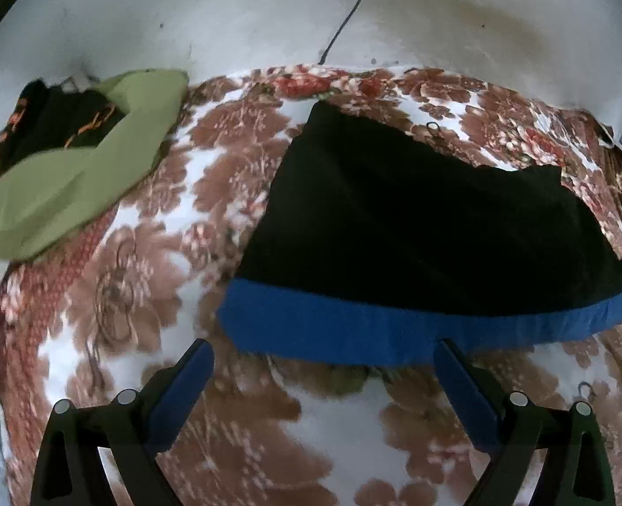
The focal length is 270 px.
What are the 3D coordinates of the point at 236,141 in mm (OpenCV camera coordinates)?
(-139, -207, 460)

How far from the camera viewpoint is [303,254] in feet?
0.716

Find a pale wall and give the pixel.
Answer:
(405, 20)

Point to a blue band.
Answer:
(405,328)

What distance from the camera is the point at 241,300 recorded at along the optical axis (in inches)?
8.28

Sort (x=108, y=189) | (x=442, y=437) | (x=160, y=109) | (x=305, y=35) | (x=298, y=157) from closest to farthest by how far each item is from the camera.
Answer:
(x=442, y=437) < (x=298, y=157) < (x=108, y=189) < (x=160, y=109) < (x=305, y=35)

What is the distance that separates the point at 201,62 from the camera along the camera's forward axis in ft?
1.893

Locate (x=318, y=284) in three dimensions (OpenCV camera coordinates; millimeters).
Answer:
(6, 24, 206)

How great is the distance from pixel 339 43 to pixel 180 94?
42.2 centimetres

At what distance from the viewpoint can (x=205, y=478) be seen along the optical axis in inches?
6.24

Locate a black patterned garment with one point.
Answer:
(54, 116)

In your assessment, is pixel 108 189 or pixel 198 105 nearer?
pixel 108 189

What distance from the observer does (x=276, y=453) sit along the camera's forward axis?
0.177 meters

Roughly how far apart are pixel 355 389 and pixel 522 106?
0.865 metres

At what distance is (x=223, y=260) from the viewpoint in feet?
0.981

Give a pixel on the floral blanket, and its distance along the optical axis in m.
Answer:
(150,258), 0.309 m

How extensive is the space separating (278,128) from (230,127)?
0.102 metres

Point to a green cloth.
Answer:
(76, 170)

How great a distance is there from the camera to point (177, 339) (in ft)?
0.798

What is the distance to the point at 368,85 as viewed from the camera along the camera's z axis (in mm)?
577

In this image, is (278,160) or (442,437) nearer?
(442,437)
